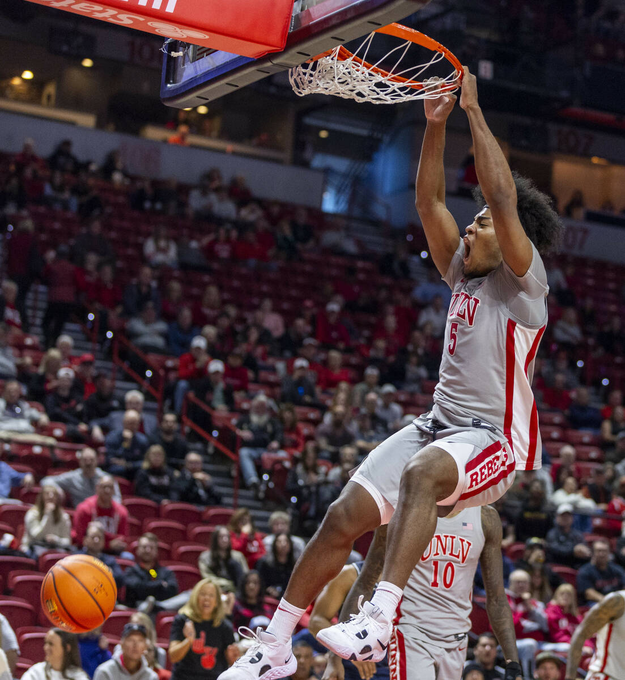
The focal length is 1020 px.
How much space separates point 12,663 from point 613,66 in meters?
19.6

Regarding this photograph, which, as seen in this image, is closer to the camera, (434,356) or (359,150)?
(434,356)

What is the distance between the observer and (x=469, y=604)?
509 centimetres

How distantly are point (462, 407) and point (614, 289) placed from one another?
18608mm

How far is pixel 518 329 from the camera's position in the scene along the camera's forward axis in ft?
13.2

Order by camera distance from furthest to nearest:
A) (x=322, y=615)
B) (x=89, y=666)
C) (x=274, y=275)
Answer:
1. (x=274, y=275)
2. (x=89, y=666)
3. (x=322, y=615)

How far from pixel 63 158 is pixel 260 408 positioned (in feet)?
25.9

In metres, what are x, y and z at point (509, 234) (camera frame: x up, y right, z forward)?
(0.40, 0.74, 3.82)

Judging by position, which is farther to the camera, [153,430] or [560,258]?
[560,258]

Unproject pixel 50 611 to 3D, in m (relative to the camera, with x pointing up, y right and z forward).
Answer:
(-1.47, -1.43, 5.54)

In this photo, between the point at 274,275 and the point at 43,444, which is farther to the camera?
the point at 274,275

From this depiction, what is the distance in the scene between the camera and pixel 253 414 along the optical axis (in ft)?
41.6

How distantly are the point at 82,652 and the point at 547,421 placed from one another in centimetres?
1011

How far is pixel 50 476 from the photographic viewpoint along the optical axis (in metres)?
10.4

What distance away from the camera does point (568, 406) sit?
16906 mm

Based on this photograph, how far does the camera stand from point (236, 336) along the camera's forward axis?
1495 cm

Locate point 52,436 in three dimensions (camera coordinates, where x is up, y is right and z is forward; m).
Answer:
(-1.06, -2.87, 11.29)

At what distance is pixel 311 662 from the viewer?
7.70 metres

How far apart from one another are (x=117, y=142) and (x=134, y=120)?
3.77 meters

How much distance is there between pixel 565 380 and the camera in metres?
17.6

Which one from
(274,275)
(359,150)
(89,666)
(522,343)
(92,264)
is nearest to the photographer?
(522,343)

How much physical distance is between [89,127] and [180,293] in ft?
24.1

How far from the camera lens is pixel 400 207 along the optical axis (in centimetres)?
2331
